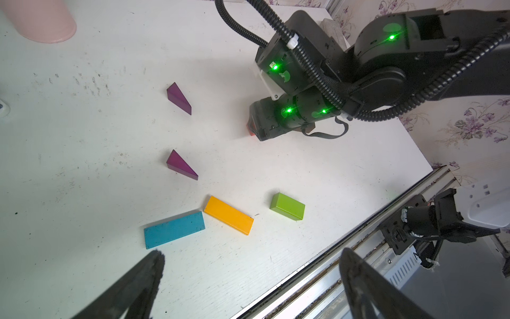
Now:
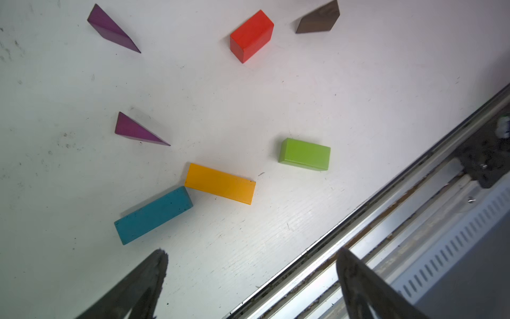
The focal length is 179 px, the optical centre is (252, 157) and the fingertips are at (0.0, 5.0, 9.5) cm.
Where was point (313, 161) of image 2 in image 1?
[294, 211]
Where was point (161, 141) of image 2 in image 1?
[196, 175]
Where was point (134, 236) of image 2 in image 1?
[156, 243]
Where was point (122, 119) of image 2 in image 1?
[173, 154]
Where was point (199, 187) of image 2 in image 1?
[214, 214]
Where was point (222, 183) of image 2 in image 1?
[230, 215]
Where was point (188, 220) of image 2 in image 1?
[198, 239]
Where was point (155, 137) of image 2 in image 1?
[193, 172]
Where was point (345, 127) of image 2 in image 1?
[314, 194]
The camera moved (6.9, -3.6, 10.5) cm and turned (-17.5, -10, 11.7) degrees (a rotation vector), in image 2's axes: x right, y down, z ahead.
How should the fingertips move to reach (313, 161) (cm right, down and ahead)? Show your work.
Match in image 1: (294, 211)
Lens distortion: small
Corrected for the turn = (294, 211) rotated by (17.5, 10, -11.7) degrees = (331, 144)
Parallax in x = 331 − 313 = 18 px
Pixels from centre = 331 − 252 = 79 px
Depth = (focal length × move right − pixels from centre × move ahead) ÷ parallax = (179 × 6.9 − 79 × 10.5) ÷ 18 = (1235.1 − 829.5) ÷ 18 = 405.6 ÷ 18 = 22.5 cm
Right of the camera = (x − centre x) × depth ÷ focal length = (313 − 252) × 22.5 ÷ 179 = 7.7 cm
Down from the camera = (y − centre y) × depth ÷ focal length = (161 − 157) × 22.5 ÷ 179 = 0.5 cm
Offset = (right, down, depth) − fingertips = (7.7, 0.5, 22.5) − (0.0, 5.0, 9.5) = (7.7, -4.5, 13.0) cm
Would closing now pinch that exact spot? no
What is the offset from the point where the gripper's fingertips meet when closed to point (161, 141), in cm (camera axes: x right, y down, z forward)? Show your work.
Match in image 1: (196, 175)
Lens distortion: small
Corrected for the turn = (196, 175) rotated by (17.5, 10, -11.7) degrees = (228, 128)
Parallax in x = 228 − 161 = 67 px
Pixels from centre = 228 − 252 = -24 px
Depth = (focal length × move right − pixels from centre × move ahead) ÷ parallax = (179 × 6.9 − (-24) × 10.5) ÷ 67 = (1235.1 − (-252)) ÷ 67 = 1487.1 ÷ 67 = 22.2 cm
Right of the camera = (x − centre x) × depth ÷ focal length = (161 − 252) × 22.2 ÷ 179 = -11.3 cm
Down from the camera = (y − centre y) × depth ÷ focal length = (141 − 157) × 22.2 ÷ 179 = -2.0 cm
Offset = (right, down, depth) − fingertips = (-11.3, -2.0, 22.2) − (0.0, 5.0, 9.5) = (-11.3, -7.0, 12.7) cm
Would closing now pinch that exact spot? no
